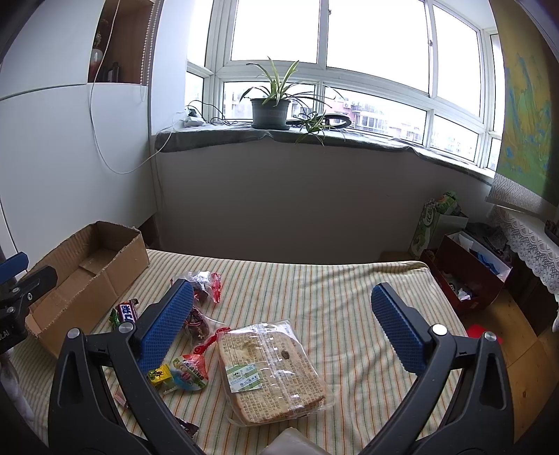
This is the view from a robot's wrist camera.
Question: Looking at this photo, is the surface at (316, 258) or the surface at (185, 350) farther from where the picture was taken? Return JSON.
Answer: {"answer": "surface at (316, 258)"}

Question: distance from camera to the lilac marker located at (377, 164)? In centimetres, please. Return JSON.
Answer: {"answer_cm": null}

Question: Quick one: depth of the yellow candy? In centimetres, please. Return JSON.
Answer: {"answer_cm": 15.4}

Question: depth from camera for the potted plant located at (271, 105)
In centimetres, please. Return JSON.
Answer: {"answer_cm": 67.5}

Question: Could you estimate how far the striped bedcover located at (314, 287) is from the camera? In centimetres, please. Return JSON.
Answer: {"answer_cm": 32.1}

